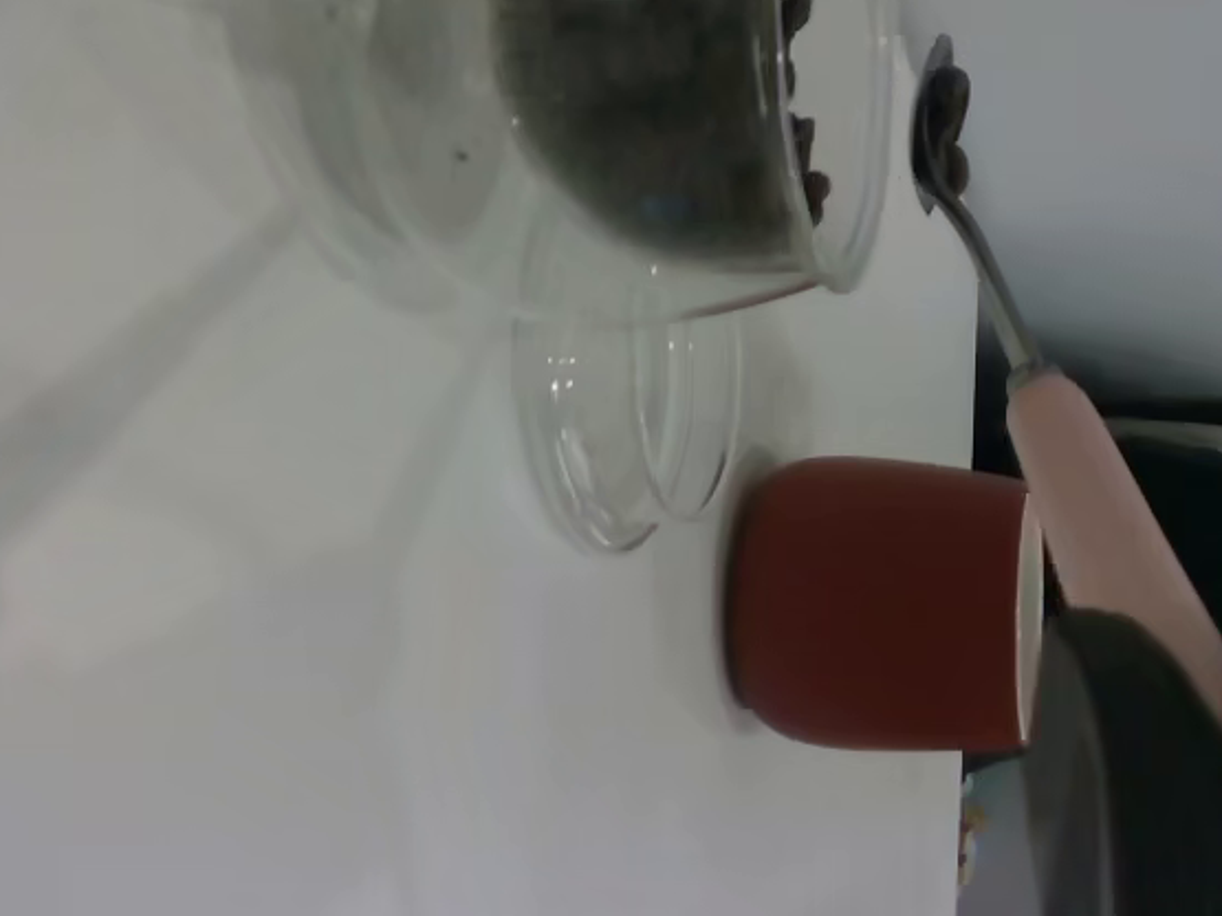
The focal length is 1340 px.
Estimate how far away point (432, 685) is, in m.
0.263
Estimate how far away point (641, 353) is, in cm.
35.7
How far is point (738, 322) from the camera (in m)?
0.438
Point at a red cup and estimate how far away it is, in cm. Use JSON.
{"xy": [886, 584], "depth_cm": 39.2}
